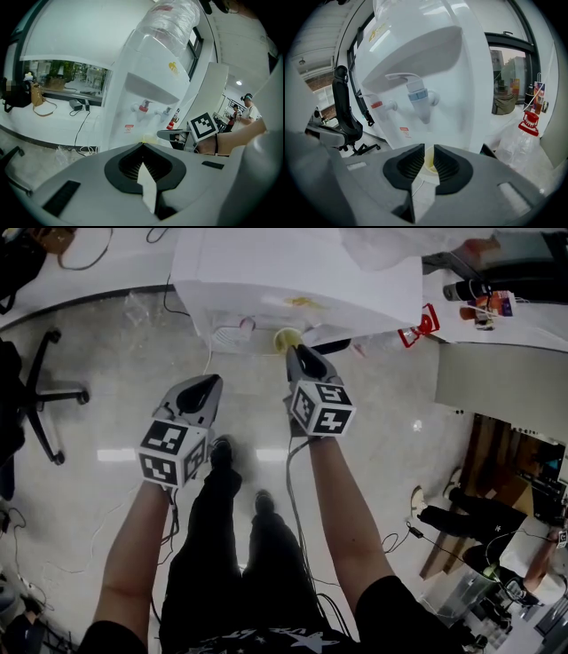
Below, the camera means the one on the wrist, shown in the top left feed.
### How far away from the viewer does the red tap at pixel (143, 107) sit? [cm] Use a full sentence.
Relative to the camera, the red tap at pixel (143, 107) sits at a depth of 17.5cm.

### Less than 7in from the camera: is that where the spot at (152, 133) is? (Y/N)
N

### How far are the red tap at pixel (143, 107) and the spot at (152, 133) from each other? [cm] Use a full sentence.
The straight-line distance between the red tap at pixel (143, 107) and the spot at (152, 133) is 21.2cm.

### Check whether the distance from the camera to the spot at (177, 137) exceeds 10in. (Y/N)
N

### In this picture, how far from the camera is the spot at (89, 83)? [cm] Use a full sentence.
From the lens, the spot at (89, 83) is about 64.7cm away.

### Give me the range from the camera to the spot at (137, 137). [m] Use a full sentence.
The camera sees the spot at (137, 137) at a depth of 0.303m.

